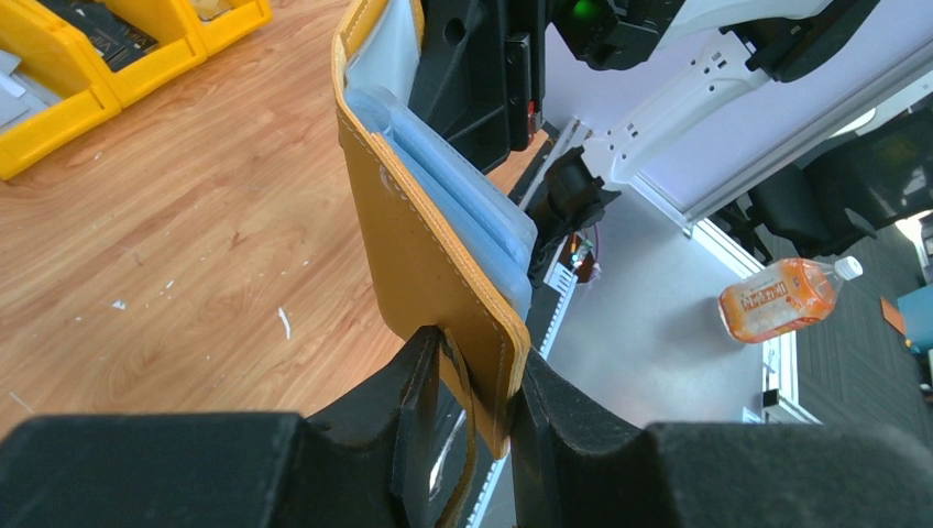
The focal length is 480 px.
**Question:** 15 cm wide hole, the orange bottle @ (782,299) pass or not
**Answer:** yes

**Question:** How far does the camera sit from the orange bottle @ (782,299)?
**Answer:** around 71.5 cm

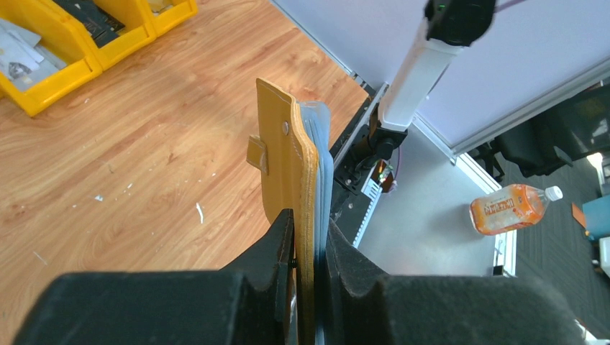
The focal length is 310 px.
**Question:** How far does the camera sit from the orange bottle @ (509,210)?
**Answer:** around 74.3 cm

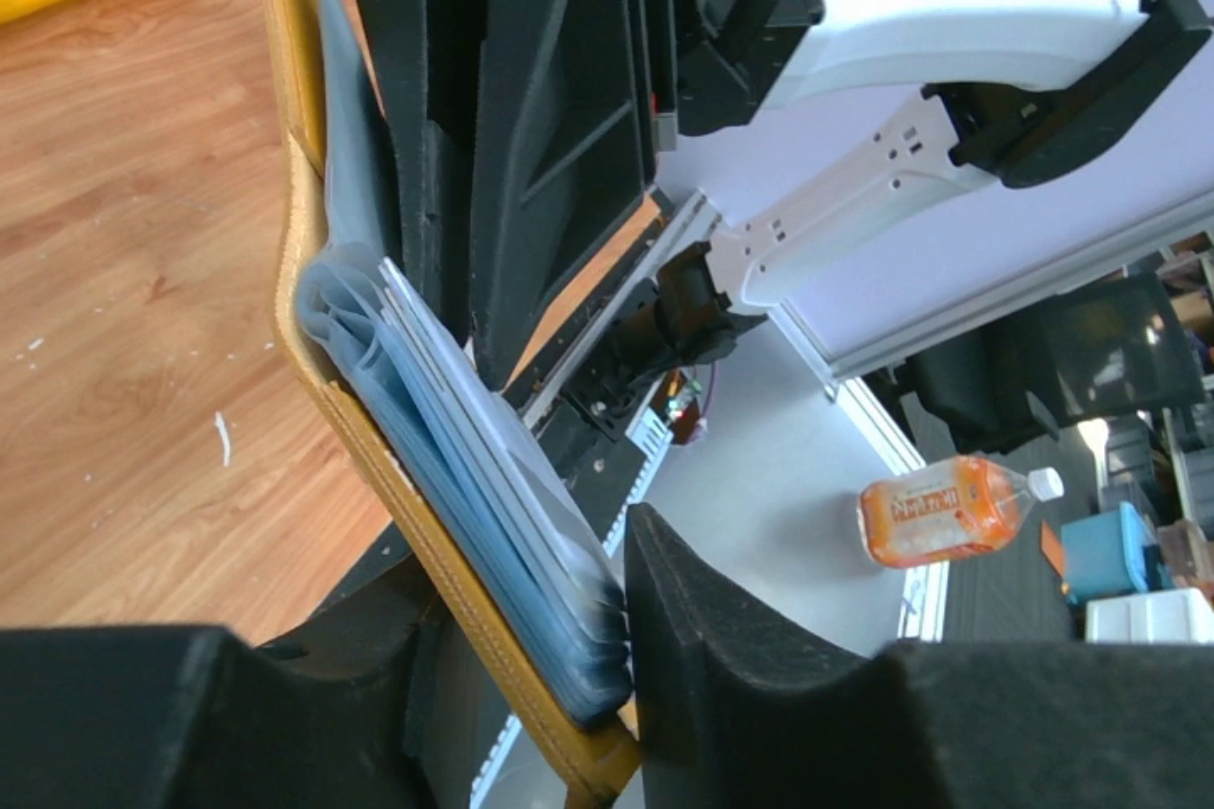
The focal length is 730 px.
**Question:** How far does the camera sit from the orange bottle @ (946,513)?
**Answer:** around 77.0 cm

